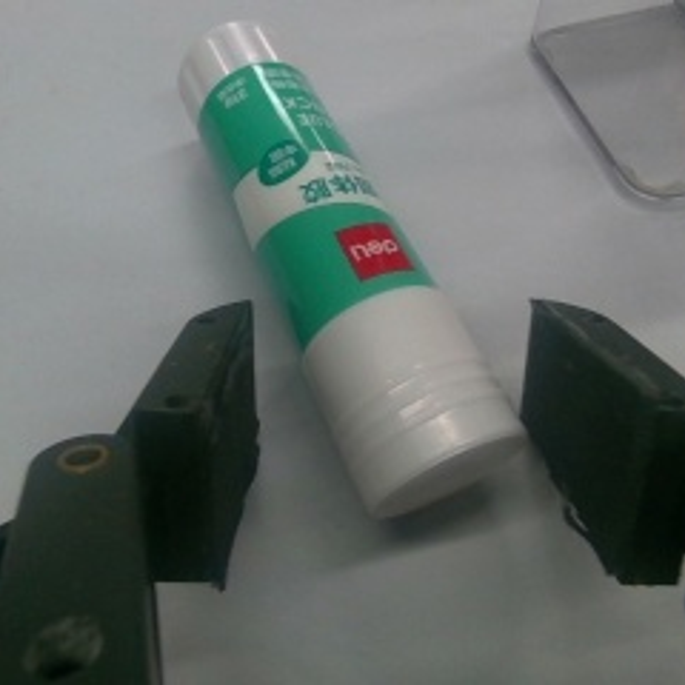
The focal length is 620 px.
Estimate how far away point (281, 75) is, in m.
0.116
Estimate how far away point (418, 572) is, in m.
0.096
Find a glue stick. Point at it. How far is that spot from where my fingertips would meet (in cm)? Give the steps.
Where the fingertips would meet: at (383, 353), depth ≈ 11.2 cm
Glue stick: at (406, 392), depth ≈ 8.6 cm
Ahead = object depth - fingertip depth = 8.6 - 11.2 = -2.6 cm
Right of the fingertips ≈ 0.1 cm
Down from the fingertips ≈ 0.5 cm
Straight-line distance = sqrt(ahead^2 + right^2 + down^2) = sqrt((-2.6)^2 + 0.1^2 + 0.5^2) = 2.6 cm
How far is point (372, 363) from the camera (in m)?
0.089
